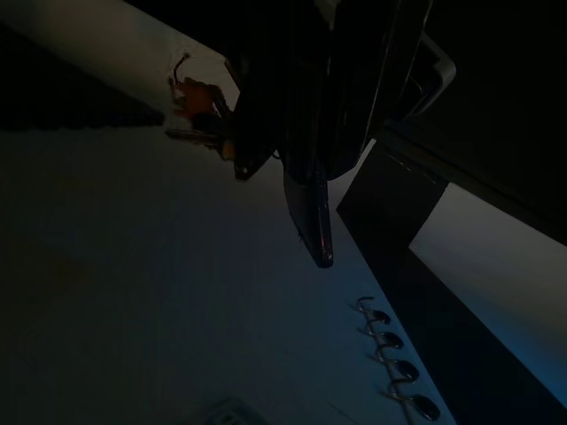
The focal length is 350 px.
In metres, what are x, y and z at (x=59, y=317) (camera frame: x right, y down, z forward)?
(-0.106, 0.047, 0.166)

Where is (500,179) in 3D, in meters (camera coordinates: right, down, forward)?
(0.555, -0.101, 0.892)

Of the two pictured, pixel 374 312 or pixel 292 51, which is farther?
pixel 374 312

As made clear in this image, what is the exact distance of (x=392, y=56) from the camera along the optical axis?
0.228 feet

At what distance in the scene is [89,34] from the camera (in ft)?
2.762

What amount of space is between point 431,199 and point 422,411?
78.0cm

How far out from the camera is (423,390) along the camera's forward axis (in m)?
0.280

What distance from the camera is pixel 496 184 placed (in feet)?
2.948

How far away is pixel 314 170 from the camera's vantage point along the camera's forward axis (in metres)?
0.093

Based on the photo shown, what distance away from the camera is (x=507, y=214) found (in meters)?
0.914

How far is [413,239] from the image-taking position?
960 mm

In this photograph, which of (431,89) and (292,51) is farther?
(431,89)

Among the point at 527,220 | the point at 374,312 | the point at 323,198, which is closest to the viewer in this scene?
the point at 323,198

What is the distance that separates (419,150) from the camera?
90.2cm

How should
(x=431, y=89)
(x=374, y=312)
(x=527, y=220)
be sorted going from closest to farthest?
(x=431, y=89) < (x=374, y=312) < (x=527, y=220)

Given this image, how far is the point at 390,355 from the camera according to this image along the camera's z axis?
0.305 metres

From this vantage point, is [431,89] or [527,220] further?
[527,220]

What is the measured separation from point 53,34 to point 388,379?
0.988 meters

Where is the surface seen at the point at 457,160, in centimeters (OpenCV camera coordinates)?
(44.4, -14.9, 89.4)

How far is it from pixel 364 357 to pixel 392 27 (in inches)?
10.38

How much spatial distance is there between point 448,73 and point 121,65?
2.735ft

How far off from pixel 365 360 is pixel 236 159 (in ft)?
0.611
